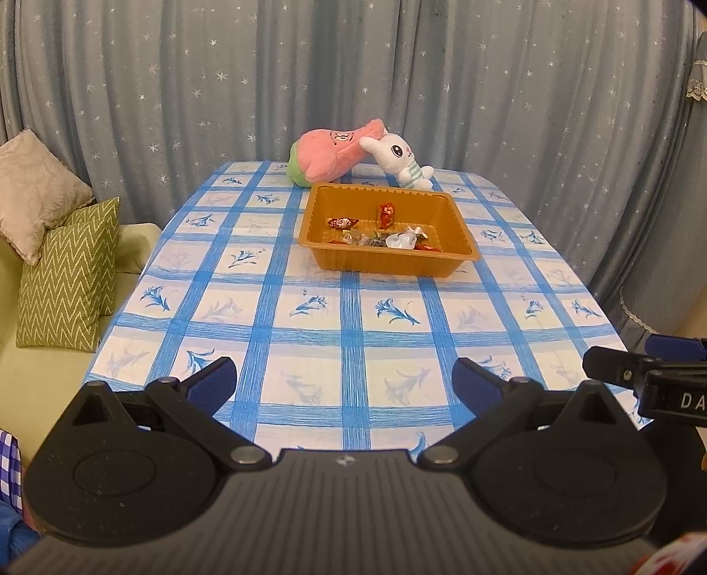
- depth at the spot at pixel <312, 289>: 48.0 cm
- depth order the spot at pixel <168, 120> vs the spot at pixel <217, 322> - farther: The spot at pixel <168, 120>
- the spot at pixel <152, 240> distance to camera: 93.7 cm
